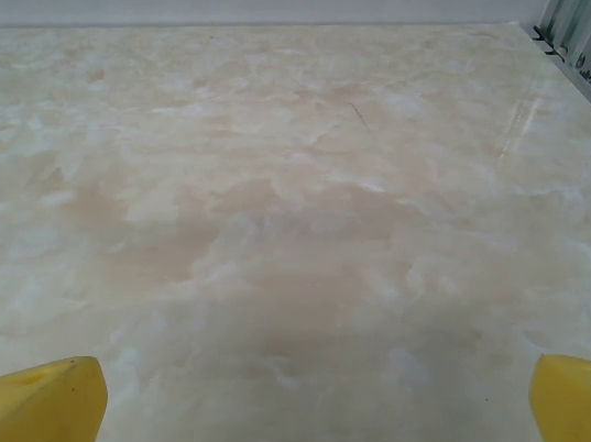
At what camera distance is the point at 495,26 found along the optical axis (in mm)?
401

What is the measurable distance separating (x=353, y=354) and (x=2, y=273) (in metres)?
0.169

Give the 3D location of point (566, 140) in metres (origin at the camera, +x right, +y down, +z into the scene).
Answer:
(0.184, -0.055, 0.283)

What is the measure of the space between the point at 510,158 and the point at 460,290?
0.376 ft

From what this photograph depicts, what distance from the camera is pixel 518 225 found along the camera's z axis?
0.231 meters

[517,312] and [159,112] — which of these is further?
[159,112]

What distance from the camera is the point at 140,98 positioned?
312mm

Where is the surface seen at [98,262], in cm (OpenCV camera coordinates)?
(-9.6, 2.0, 21.5)

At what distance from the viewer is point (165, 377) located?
17.7 cm

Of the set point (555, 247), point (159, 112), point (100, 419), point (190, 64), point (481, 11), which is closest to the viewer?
point (100, 419)

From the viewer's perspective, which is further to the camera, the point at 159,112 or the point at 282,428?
the point at 159,112

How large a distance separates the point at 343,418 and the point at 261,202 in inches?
4.77

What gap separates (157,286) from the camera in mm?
206

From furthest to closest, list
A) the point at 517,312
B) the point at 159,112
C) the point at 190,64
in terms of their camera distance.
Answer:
the point at 190,64 → the point at 159,112 → the point at 517,312

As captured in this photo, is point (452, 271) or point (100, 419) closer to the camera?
point (100, 419)

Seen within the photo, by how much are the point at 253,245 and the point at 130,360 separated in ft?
0.250

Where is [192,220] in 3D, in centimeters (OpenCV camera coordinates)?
(-5.5, 0.0, 23.3)

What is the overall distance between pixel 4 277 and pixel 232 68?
0.707 ft

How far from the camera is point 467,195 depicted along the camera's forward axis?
247 millimetres

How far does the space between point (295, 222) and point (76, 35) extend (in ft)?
0.933

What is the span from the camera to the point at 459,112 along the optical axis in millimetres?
303

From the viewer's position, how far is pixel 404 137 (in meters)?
0.283

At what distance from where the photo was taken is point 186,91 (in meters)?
0.318
